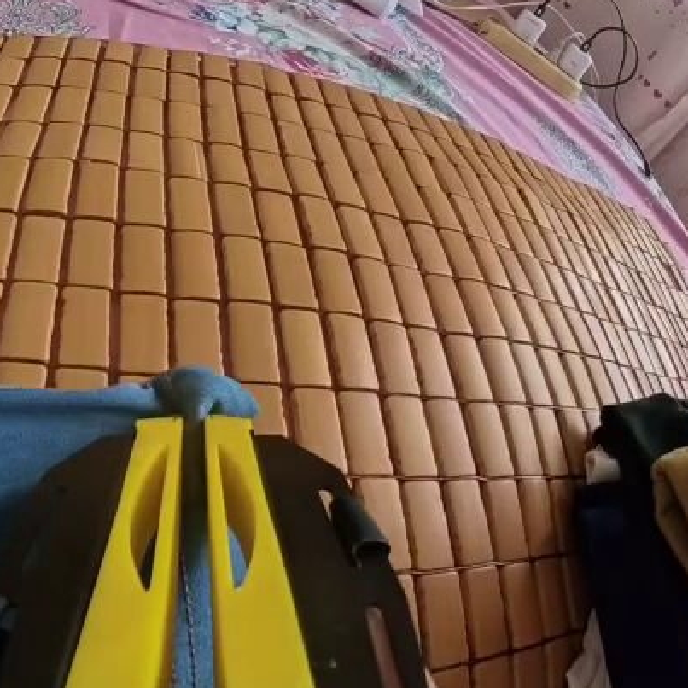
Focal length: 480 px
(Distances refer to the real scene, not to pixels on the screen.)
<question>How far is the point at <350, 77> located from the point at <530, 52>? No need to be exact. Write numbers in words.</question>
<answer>five hundred thirty-one millimetres</answer>
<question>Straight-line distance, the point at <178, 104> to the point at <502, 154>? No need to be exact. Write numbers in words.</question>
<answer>three hundred two millimetres</answer>
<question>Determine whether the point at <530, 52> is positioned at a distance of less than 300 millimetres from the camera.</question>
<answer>no</answer>
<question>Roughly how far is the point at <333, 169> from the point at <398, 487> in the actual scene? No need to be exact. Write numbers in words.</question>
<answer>one hundred ninety-six millimetres</answer>
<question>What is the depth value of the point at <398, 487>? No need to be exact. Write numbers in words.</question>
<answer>one hundred ninety-seven millimetres</answer>
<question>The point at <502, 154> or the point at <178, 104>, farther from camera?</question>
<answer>the point at <502, 154></answer>
